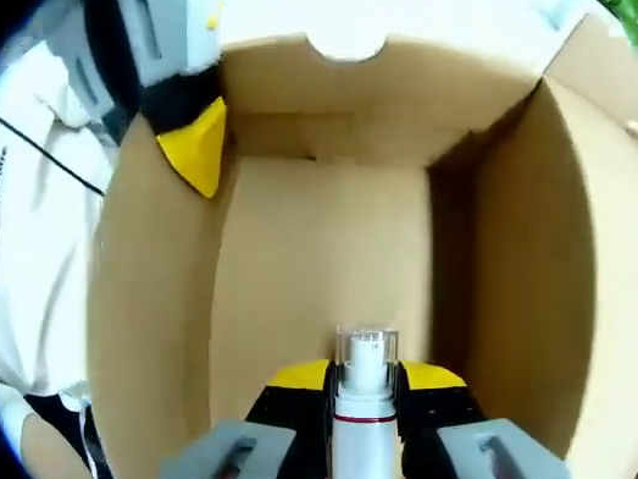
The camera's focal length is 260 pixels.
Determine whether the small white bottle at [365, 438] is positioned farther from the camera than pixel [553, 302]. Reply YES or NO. YES
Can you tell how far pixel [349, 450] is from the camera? 3.3 inches
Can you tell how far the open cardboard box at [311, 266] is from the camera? 5.6 inches
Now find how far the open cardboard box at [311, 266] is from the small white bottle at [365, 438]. 3.7 inches
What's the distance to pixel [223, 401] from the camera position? 5.1 inches
